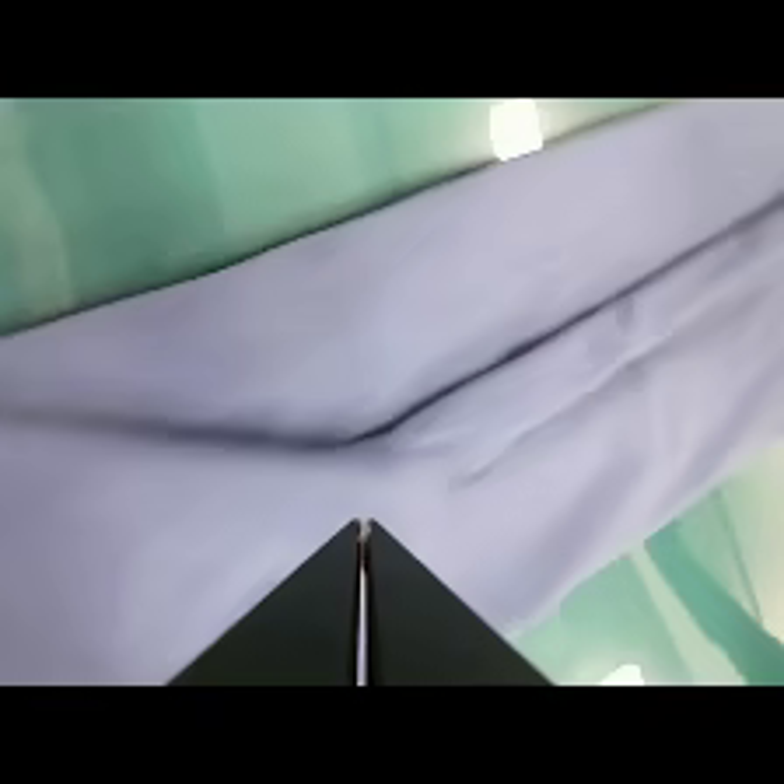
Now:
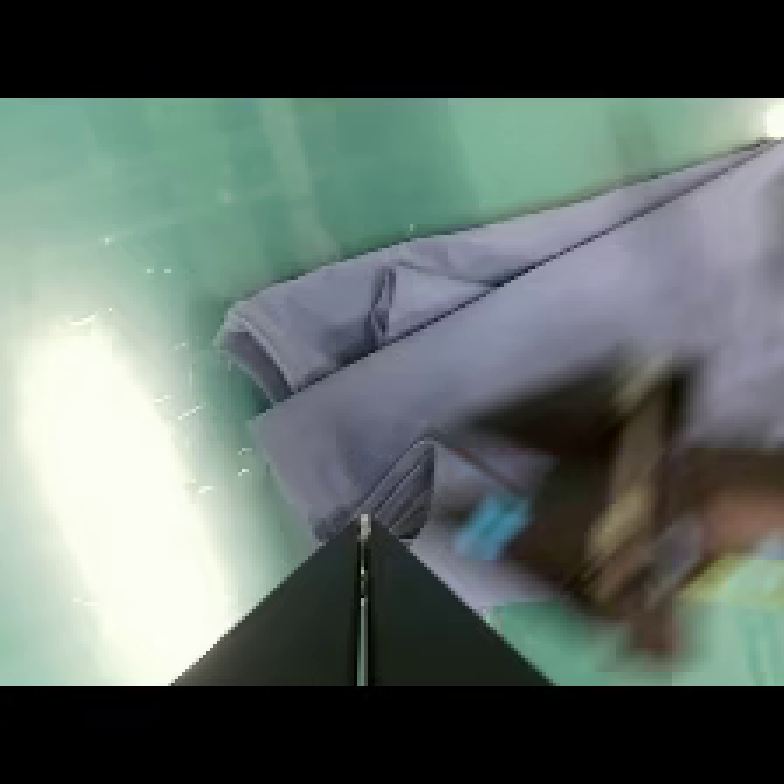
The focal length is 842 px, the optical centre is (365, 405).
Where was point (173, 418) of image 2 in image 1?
out of view
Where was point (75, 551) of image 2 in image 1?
out of view
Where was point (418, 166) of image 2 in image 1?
[170, 177]
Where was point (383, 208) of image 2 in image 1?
[115, 239]
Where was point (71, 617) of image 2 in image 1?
out of view
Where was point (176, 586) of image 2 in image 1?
out of view
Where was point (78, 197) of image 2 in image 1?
out of view
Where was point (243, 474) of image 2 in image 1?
out of view
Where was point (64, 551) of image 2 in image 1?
out of view
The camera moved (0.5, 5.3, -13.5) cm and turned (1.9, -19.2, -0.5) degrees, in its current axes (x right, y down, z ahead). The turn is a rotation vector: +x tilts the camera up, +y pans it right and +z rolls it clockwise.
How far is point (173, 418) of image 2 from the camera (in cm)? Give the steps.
In image 1: out of view, so can't triangulate
Estimated depth ≈ 41.0 cm
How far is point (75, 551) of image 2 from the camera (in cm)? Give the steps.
In image 1: out of view, so can't triangulate
Estimated depth ≈ 41.1 cm
